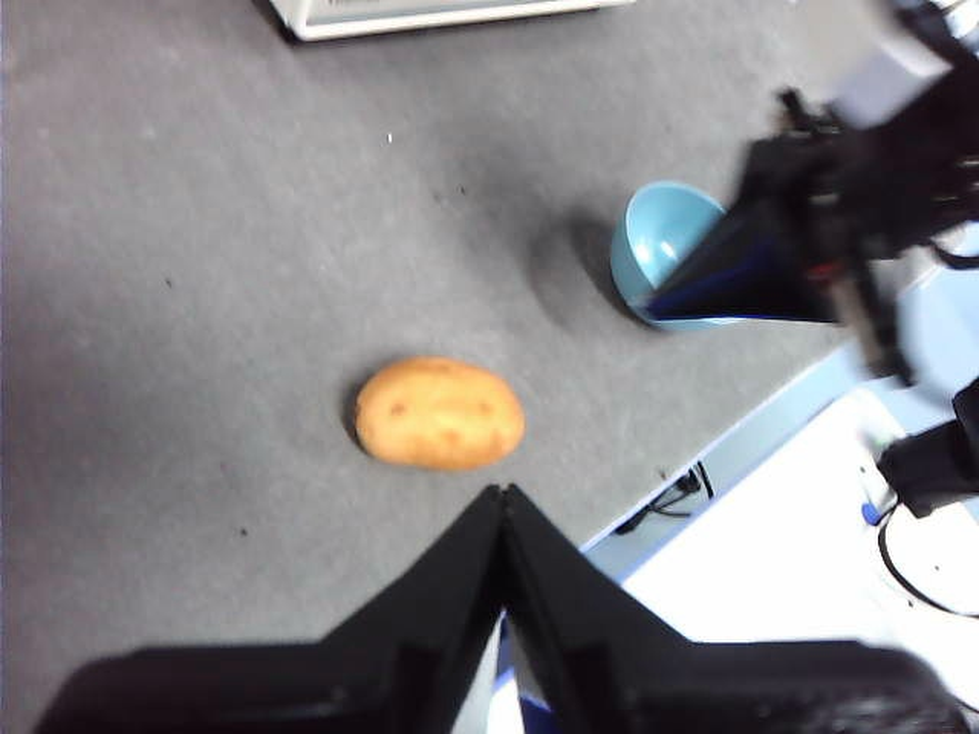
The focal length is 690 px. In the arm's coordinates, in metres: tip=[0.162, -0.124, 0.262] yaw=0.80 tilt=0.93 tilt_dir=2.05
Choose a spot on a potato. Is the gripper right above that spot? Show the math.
Potato: at (430, 412)
Going straight down, the gripper lands at: (295, 673)
Gap right in the picture ≈ 0.049 m
Gap up in the picture ≈ 0.129 m
Picture right, in the arm's axes = (cos(yaw), sin(yaw)) = (cos(0.80), sin(0.80)) = (0.697, 0.717)
Picture up, in the arm's axes = (-sin(yaw), cos(yaw)) = (-0.717, 0.697)
Move = gap right × picture right + gap up × picture up = 0.049 × (0.697, 0.717) + 0.129 × (-0.717, 0.697) = (-0.058, 0.125) m
Target = tip + move = (0.162, -0.124) + (-0.058, 0.125) = (0.104, 0.001) m
Length of the move = √((-0.058)² + 0.125²) = 0.138 m
Lined up (within 0.02 m)? 0.138 ≥ 0.02, so no
